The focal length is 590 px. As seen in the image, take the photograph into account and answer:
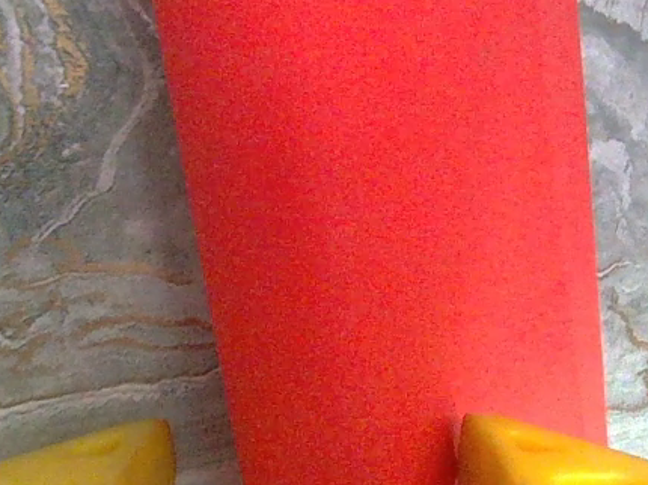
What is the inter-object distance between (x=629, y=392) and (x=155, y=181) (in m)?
0.12

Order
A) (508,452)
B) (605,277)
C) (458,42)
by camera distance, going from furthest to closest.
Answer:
(605,277) > (458,42) > (508,452)

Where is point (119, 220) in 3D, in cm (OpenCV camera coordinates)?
(-3.1, -0.3, 8.8)

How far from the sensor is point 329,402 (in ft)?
0.30

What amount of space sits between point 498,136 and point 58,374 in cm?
8.3

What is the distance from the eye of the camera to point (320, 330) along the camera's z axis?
89mm

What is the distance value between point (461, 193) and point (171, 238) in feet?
0.16

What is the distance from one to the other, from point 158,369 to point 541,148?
0.08 metres

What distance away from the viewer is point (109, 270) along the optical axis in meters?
0.09

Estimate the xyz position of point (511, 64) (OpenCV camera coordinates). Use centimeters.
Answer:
(3.4, -3.2, 10.7)

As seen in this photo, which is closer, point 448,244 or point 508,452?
point 508,452

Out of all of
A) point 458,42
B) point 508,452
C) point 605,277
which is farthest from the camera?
point 605,277

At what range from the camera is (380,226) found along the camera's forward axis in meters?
0.09

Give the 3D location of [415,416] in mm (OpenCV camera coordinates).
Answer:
(15, 29, 99)

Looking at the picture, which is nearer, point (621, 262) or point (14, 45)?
point (14, 45)

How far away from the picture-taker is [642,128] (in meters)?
0.14

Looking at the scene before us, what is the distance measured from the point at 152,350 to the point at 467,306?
5.4cm

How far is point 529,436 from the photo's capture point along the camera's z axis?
0.08m

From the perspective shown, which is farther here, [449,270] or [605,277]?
[605,277]

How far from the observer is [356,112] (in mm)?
89

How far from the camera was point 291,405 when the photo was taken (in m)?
0.09

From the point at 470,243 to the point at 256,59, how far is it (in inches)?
1.94

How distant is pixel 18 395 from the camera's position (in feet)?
0.28
